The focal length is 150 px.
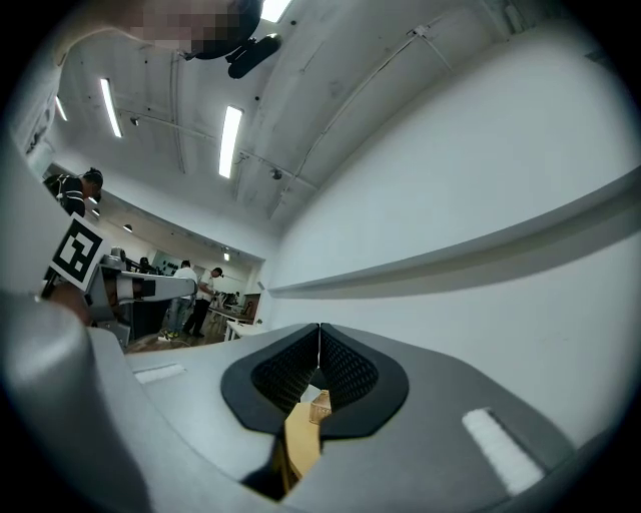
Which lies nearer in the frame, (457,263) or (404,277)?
(457,263)

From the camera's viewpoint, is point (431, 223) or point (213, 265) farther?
point (213, 265)

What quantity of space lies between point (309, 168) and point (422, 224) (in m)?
1.89

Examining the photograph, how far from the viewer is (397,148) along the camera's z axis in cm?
100.3

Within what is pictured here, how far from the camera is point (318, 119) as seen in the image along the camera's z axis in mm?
1546

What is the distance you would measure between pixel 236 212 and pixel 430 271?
3.63 meters

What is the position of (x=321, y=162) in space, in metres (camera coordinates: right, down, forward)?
(-0.019, -1.238, 1.941)

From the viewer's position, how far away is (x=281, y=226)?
3618 millimetres

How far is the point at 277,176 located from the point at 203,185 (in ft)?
7.64

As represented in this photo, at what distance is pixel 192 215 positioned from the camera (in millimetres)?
2556

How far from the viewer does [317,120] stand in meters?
1.56

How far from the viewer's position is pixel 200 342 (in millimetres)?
2367

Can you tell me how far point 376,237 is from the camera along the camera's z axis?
0.91 metres

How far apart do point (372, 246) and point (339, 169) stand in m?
1.48

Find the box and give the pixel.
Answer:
(321, 406)

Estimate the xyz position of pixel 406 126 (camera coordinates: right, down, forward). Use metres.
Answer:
(0.719, -1.067, 0.976)

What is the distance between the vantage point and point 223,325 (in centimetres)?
387.2
